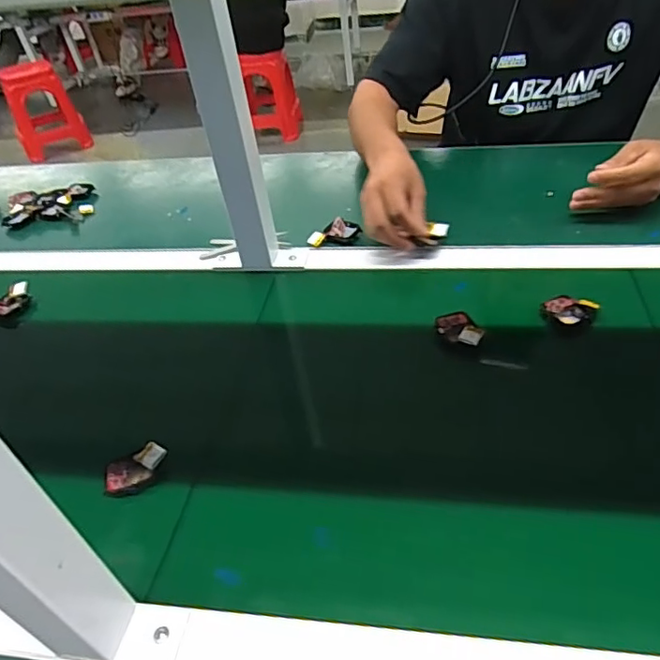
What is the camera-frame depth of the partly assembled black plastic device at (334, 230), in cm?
72.4
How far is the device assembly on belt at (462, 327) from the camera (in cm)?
55.9
